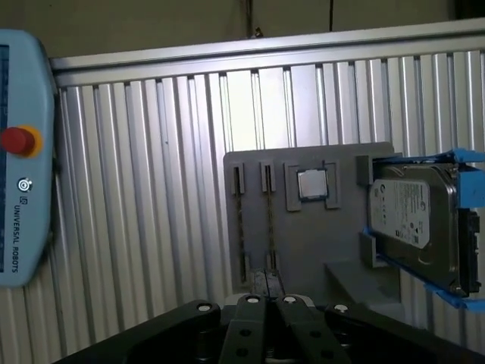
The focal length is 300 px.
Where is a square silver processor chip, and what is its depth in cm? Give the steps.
Position in the image: (312, 184)
Edges: (312, 169), (313, 199)
Span in the image = √((313 - 312)² + (199 - 169)²) = 30 px
True span ≈ 3.5 cm
Distance = focal length × true span / span in the image = 300 × 3.5 / 30 = 35.0 cm
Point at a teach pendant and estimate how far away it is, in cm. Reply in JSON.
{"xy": [23, 151], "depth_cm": 32.3}
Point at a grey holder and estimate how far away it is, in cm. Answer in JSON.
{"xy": [302, 251], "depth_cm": 36.6}
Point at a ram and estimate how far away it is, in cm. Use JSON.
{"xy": [271, 221], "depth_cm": 36.2}
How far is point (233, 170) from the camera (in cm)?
34.2
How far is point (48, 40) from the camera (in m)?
0.953
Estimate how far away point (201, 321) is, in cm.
10.2
